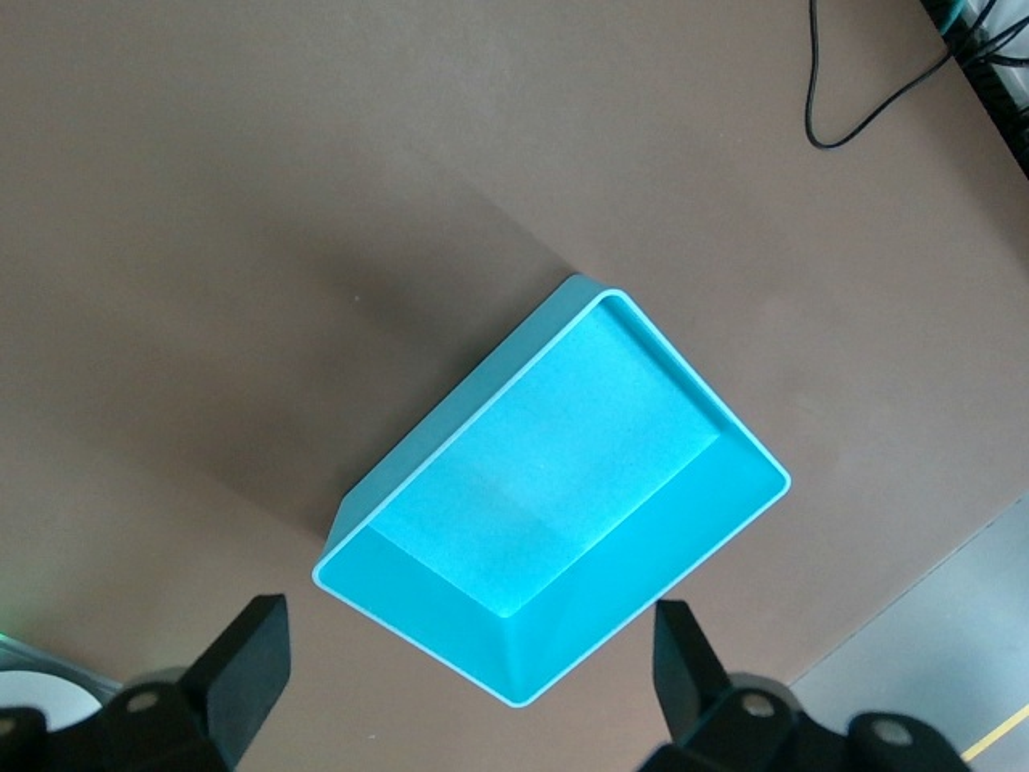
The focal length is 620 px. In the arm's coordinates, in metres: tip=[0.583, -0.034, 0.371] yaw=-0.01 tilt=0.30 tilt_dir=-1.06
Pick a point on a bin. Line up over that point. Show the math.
Bin: at (555, 497)
Where the gripper would land: (429, 296)
Offset right in the image ≈ 0.106 m
Offset up in the image ≈ -0.201 m
Image right, in the arm's axes = (cos(yaw), sin(yaw)) = (cos(-0.01), sin(-0.01)) = (1.000, -0.010)
Image up, in the arm's axes = (-sin(yaw), cos(yaw)) = (0.010, 1.000)
Move = offset right * image right + offset up * image up = 0.106 * (1.000, -0.010) + (-0.201) * (0.010, 1.000) = (0.104, -0.202) m
New position = tip + move = (0.583, -0.034) + (0.104, -0.202) = (0.687, -0.236) m
Length of the move = sqrt(0.104^2 + (-0.202)^2) = 0.227 m
Lined up before moving (within 0.02 m)? 0.227 >= 0.02, so no
